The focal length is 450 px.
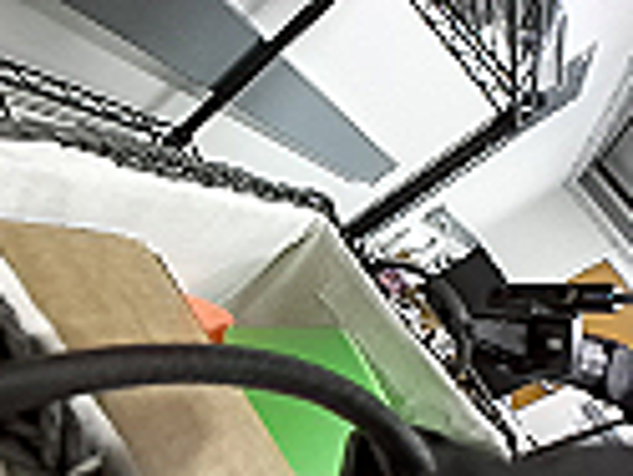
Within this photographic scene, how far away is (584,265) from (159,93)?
3.978m

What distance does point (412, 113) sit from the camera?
1.291m

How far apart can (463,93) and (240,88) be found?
32.77 inches

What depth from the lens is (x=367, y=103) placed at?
1.109 metres

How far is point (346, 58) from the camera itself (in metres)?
0.921

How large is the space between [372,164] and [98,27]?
2.922 feet

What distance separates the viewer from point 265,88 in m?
0.807

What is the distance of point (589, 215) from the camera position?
3904 millimetres

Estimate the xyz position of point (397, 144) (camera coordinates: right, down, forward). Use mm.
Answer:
(250, -290, 1422)

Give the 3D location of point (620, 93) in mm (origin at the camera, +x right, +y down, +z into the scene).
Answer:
(1458, -692, 2229)

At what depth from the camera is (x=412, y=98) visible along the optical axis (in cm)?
121.2

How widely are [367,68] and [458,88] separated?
42.8cm

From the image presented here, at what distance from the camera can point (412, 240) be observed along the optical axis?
8.783 ft

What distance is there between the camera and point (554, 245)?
12.844 ft

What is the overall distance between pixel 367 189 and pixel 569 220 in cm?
304.4

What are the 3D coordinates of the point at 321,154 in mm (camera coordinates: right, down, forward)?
(12, -209, 1147)

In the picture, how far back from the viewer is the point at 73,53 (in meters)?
0.643

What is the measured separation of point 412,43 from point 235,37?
1.538 ft
